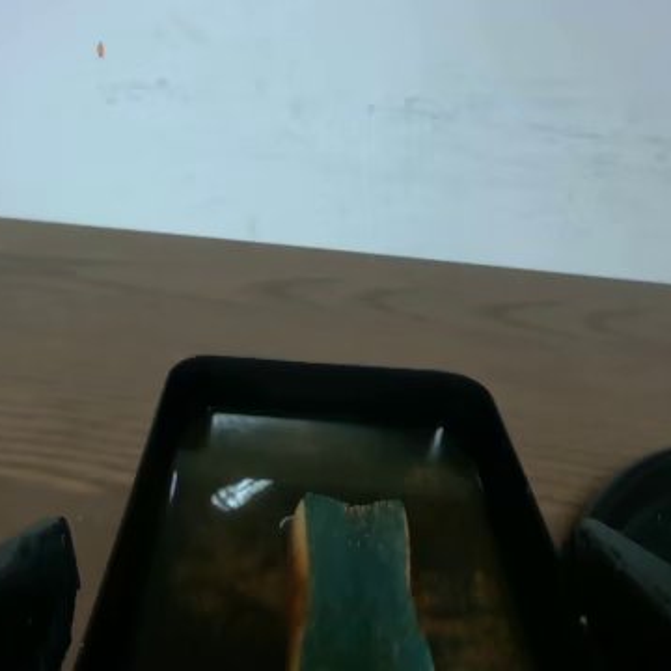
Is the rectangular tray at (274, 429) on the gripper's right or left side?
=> left
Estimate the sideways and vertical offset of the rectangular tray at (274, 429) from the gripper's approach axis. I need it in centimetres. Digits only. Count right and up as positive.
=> [-2.7, -13.9]
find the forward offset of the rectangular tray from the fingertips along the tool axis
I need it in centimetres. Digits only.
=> 23.3
